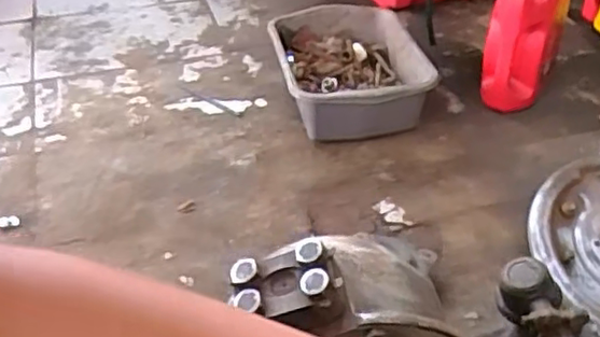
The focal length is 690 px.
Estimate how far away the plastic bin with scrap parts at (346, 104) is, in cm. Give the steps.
Edges: (281, 72), (438, 72)
Actual span ≈ 30.0 cm
Apparent span = 438 - 281 = 157 px
Distance = focal length * actual span / apparent span = 690 * 30.0 / 157 = 131.8 cm
